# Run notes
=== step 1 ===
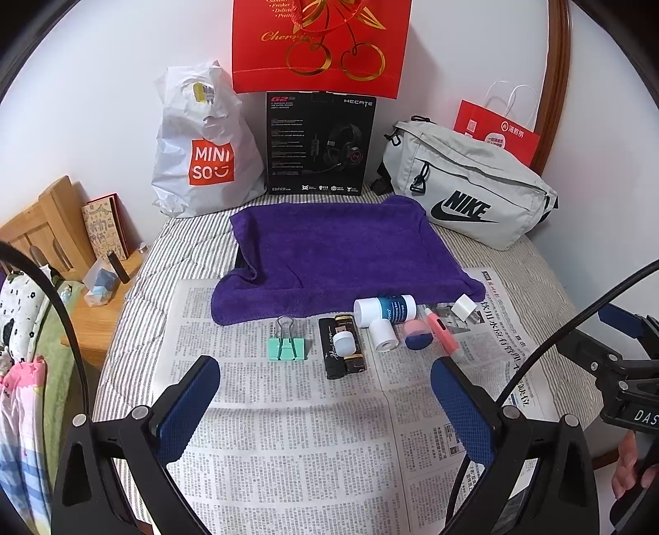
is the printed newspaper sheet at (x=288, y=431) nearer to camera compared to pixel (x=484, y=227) yes
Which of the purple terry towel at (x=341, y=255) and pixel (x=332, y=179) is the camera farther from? pixel (x=332, y=179)
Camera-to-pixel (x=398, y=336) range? 12.4in
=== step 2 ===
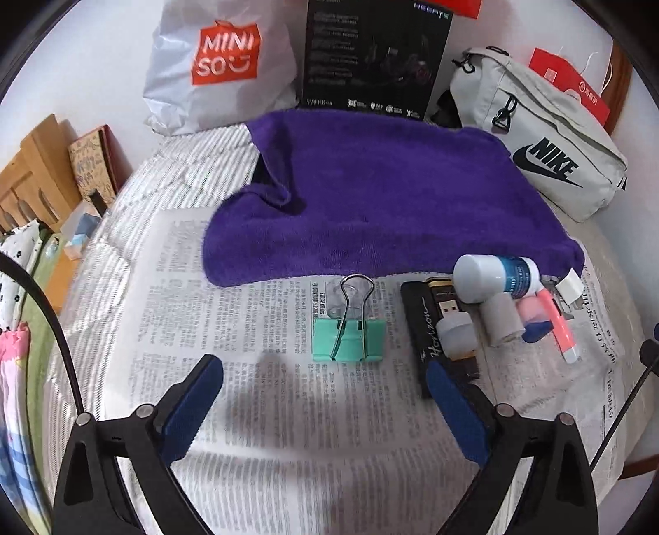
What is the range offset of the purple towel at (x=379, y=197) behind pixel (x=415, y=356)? 2.8in
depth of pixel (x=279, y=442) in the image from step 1 8.4in
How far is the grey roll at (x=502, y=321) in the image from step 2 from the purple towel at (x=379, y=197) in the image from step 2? 5.9in
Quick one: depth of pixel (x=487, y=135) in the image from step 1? 16.6in
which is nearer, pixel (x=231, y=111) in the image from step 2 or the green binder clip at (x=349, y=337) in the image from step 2 the green binder clip at (x=349, y=337) in the image from step 2
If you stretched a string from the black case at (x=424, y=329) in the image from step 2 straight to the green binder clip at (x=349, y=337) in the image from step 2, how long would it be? 2.0in
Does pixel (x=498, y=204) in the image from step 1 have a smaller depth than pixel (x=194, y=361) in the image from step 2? no
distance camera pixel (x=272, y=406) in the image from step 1 9.6in
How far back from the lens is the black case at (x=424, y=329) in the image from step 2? 5.9in
